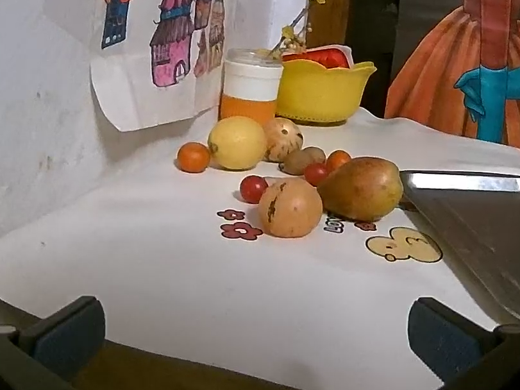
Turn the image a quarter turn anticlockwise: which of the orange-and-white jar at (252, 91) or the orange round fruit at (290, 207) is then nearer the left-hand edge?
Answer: the orange-and-white jar
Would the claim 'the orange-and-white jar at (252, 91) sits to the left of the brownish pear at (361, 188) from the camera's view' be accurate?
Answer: yes
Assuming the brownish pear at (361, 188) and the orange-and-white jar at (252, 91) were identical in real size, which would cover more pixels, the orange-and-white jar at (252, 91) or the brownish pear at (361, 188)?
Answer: the brownish pear
